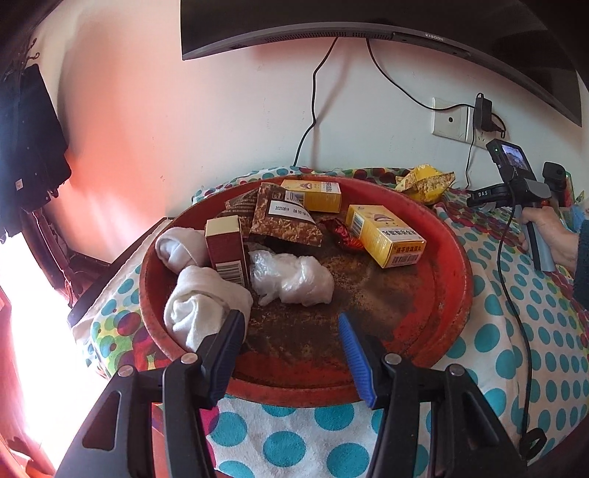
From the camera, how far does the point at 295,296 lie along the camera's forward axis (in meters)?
0.17

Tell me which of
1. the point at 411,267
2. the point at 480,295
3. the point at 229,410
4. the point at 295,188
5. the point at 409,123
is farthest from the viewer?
the point at 409,123

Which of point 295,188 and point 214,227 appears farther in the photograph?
point 295,188

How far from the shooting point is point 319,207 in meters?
0.30

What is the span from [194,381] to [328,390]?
0.06 m

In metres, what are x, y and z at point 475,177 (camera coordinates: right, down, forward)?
(0.429, -0.177, 0.371)

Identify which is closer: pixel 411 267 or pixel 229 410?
pixel 229 410

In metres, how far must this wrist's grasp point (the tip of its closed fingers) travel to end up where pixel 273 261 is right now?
0.06

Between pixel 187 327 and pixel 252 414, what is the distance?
0.222 feet

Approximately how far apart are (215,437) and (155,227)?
2.246 ft

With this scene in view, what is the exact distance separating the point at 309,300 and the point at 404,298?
8.8 centimetres

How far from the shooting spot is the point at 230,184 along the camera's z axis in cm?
42.2

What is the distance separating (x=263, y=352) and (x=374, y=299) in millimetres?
103

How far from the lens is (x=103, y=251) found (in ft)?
3.37

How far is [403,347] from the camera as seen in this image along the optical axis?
0.470 ft

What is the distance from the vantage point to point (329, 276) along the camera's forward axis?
0.18 m

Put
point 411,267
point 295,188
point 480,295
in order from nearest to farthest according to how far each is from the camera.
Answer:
point 480,295 < point 411,267 < point 295,188

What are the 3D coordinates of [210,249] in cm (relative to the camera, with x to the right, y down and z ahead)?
(-6.3, -0.3, 17.0)

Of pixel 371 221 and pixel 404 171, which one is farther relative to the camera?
pixel 404 171

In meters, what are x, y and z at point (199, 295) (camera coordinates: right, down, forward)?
(-0.054, 0.025, 0.124)

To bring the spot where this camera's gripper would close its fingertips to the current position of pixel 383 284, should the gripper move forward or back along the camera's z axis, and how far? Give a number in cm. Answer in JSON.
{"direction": "forward", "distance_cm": 6.7}

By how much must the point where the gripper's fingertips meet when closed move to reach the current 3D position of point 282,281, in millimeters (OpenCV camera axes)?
(-6, -14, 41)

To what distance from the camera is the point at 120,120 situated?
0.50 metres

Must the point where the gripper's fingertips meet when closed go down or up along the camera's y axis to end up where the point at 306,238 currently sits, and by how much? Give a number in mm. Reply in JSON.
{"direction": "up", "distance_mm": 49}

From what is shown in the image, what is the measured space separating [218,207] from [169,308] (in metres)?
0.21

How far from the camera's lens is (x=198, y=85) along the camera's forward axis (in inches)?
16.20

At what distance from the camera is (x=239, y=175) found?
0.54 meters
